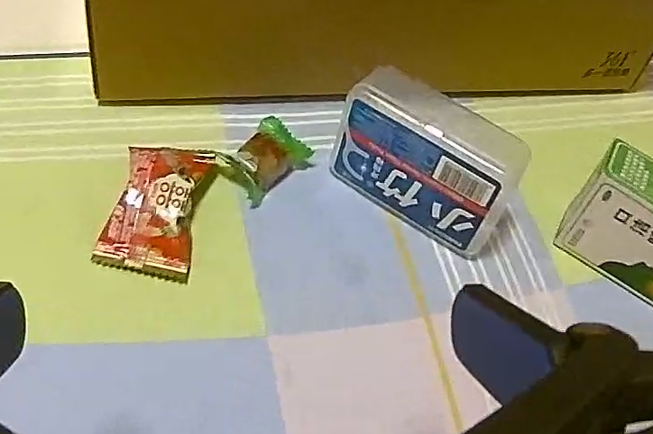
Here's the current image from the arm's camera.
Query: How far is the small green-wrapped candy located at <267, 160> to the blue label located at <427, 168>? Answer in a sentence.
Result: The distance separating the small green-wrapped candy located at <267, 160> and the blue label located at <427, 168> is roughly 76 millimeters.
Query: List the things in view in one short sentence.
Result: There is a red packet, a small green-ended wrapper, a clear plastic case with a blue label, a white and green box, a large brown box, a checked cloth and parts of a dark gripper.
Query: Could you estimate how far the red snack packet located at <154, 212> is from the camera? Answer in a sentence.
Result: The red snack packet located at <154, 212> sits 291 millimeters from the camera.
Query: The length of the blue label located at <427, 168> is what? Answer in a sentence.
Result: End to end, the blue label located at <427, 168> spans about 75 millimeters.
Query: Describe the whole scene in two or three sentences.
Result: Several small packaged items lie on a checked cloth in green, blue and pale pink. A red packet and a green-ended wrapper are on the left, a clear plastic case with a blue label is near the middle, and a white and green box is partly cut off on the right. A large brown box stands behind them, and dark gripper fingers show at the lower edges.
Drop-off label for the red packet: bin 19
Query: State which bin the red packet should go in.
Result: Bin 19
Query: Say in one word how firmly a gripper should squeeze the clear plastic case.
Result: Gently
